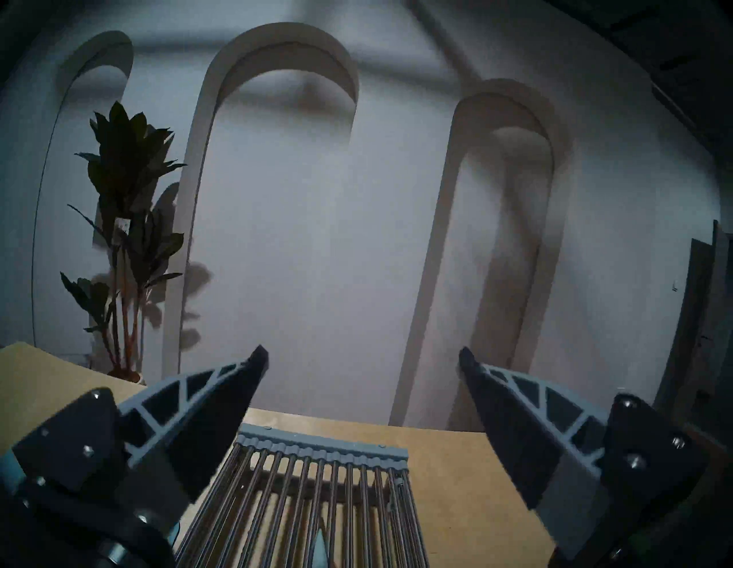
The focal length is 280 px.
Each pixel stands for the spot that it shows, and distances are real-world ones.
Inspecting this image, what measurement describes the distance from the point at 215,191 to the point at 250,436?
153.4 centimetres

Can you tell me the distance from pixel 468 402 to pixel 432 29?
227.5cm

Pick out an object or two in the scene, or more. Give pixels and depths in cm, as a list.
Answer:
- grey slatted rack [317,472]: 29.1 cm

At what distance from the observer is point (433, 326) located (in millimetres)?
1711

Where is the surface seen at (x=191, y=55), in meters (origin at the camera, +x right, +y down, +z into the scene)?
(-0.895, -1.201, 1.196)

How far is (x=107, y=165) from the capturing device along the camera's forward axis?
3.155ft

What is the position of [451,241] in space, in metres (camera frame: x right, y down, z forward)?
(0.538, -0.257, 1.657)

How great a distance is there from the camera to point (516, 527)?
316 millimetres

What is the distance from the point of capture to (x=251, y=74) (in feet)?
4.659

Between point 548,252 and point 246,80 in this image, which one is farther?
point 548,252

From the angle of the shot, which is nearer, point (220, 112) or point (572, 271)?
point (220, 112)

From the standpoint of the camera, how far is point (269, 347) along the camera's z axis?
63.85 inches

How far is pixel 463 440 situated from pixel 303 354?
1248mm

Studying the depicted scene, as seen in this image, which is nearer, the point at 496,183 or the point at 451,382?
the point at 496,183

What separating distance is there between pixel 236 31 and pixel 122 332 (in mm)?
1699

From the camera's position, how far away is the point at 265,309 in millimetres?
1594

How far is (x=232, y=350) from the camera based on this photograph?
1611mm

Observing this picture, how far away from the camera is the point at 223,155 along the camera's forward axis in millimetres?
1467
